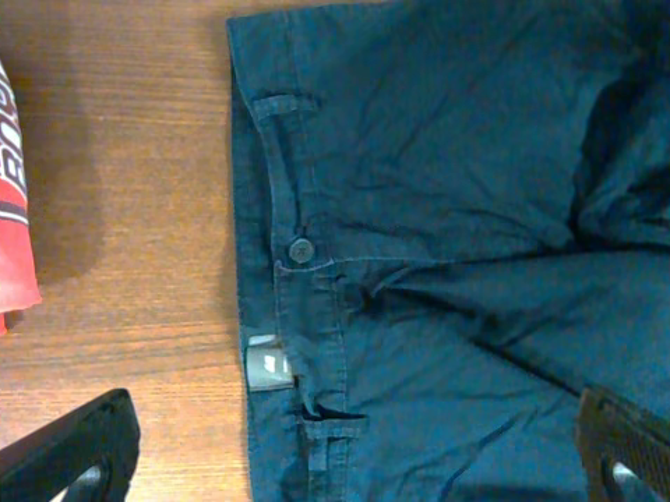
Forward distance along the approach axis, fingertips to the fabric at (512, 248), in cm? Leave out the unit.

22.1

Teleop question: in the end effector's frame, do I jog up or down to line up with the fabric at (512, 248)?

down

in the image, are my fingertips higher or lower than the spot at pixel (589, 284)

Lower

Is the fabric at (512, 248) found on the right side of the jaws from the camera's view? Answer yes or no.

Yes

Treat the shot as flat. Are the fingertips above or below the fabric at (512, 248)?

Below

